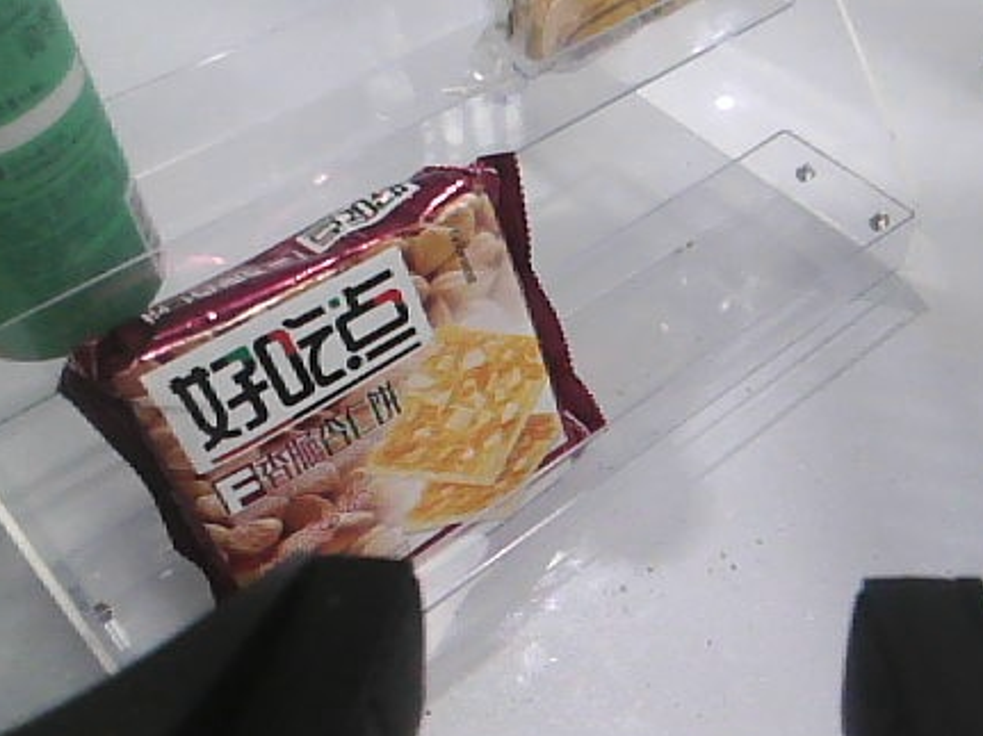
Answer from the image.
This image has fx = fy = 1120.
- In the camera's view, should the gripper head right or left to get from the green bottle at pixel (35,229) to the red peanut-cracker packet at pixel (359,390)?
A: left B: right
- B
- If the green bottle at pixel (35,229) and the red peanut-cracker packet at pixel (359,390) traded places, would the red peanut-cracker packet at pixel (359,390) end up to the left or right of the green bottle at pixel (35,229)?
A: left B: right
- A
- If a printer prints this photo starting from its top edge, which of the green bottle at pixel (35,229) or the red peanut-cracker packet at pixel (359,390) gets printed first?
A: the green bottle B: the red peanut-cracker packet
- A
